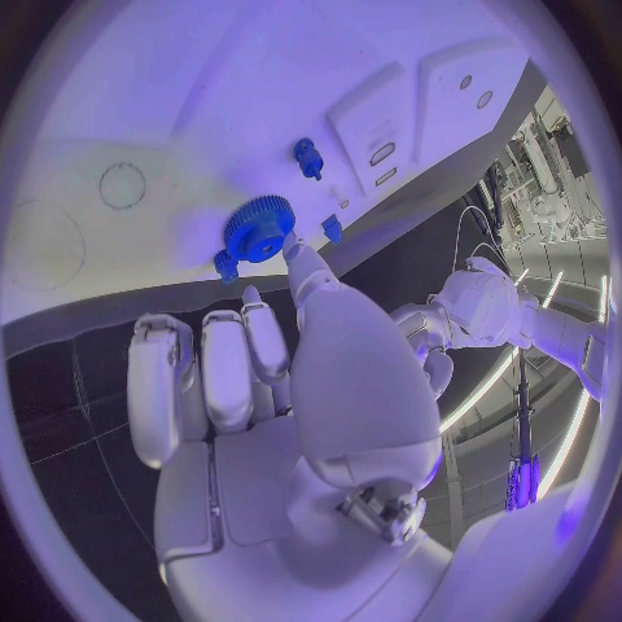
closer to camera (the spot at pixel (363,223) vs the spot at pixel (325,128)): the spot at pixel (325,128)
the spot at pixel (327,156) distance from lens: 10.6 cm
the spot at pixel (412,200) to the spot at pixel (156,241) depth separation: 17.8 cm
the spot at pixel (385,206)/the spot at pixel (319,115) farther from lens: the spot at pixel (385,206)
